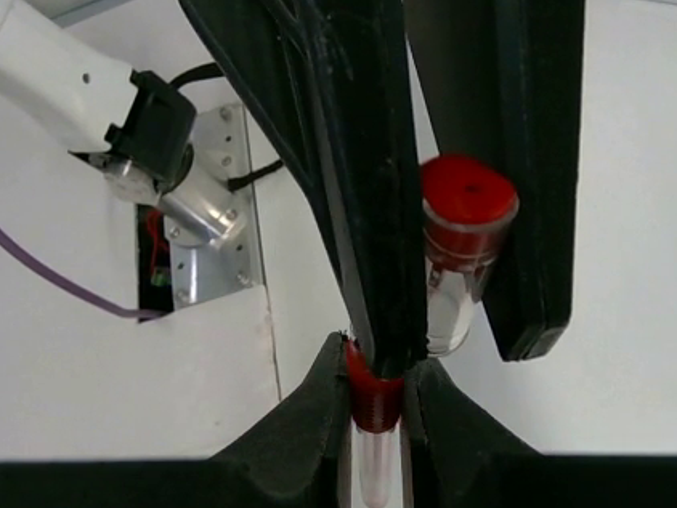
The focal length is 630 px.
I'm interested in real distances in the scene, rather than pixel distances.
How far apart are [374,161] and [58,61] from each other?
411mm

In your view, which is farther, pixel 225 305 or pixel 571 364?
pixel 225 305

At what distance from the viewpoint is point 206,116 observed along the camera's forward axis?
64.6 centimetres

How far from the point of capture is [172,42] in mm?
709

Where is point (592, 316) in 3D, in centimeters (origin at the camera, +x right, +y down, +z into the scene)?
(19.0, 4.7, 45.7)

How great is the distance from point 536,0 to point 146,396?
0.56 metres

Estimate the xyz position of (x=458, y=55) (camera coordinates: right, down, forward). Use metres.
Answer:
(0.015, -0.025, 0.080)

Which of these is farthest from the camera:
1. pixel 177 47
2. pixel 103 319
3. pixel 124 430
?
pixel 177 47

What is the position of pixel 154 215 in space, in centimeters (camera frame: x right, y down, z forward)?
(-17.8, -3.8, 63.4)

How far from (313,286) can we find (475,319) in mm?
144

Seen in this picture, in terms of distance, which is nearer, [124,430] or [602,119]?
[602,119]

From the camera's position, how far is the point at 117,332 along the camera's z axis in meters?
0.60

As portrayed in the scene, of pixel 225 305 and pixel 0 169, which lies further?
pixel 0 169

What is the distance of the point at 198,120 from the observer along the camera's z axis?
2.122 feet

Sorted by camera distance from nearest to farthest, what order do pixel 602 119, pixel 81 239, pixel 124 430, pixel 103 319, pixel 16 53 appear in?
pixel 16 53 < pixel 602 119 < pixel 124 430 < pixel 103 319 < pixel 81 239

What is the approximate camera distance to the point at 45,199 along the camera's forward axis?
0.69 metres

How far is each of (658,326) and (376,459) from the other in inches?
14.61

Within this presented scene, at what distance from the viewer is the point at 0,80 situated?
40.2cm

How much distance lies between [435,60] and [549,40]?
0.03 m

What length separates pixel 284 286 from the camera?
559 millimetres

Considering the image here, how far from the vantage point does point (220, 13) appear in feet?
0.34

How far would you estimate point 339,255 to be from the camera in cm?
7.8

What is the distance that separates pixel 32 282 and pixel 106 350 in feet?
0.41
